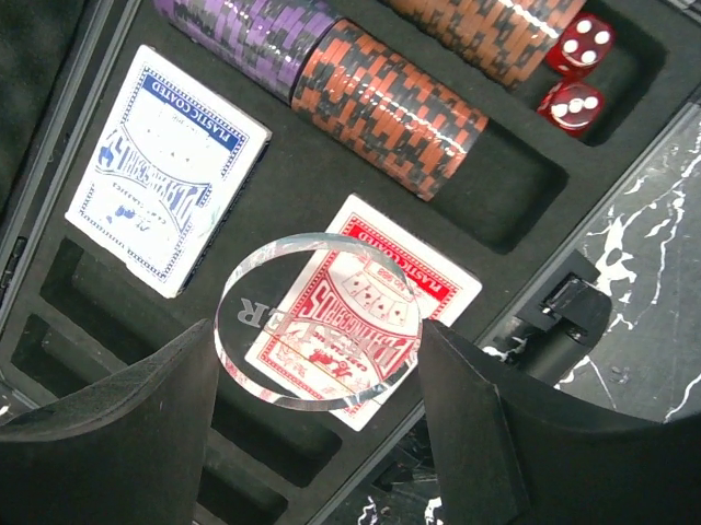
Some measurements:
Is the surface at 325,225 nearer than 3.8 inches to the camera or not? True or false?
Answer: false
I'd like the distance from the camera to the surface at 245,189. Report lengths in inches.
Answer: roughly 8.1 inches
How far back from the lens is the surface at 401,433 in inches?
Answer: roughly 8.9 inches
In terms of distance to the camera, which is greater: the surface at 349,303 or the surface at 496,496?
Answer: the surface at 349,303
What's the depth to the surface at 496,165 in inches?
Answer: roughly 8.2 inches
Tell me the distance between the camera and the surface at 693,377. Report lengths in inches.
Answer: roughly 9.8 inches
